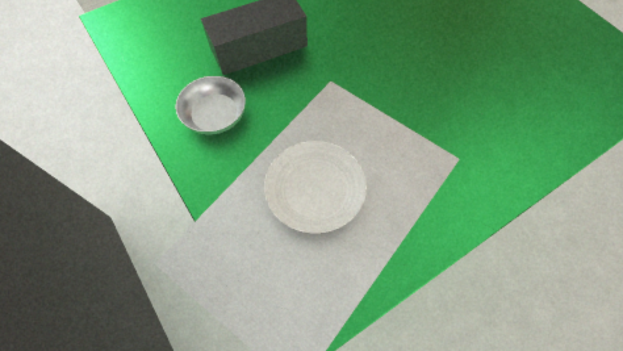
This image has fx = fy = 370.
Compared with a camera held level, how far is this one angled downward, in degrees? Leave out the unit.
63
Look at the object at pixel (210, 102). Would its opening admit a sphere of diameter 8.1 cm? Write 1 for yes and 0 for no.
1
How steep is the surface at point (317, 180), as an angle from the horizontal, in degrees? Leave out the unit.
0
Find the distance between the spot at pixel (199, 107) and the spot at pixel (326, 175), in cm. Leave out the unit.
27.2
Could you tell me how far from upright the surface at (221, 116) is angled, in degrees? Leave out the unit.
90
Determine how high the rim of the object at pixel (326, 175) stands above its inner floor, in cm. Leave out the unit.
1.9
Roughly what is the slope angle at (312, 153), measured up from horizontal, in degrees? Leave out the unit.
32
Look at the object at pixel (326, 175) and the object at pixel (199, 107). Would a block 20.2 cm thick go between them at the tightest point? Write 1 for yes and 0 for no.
0
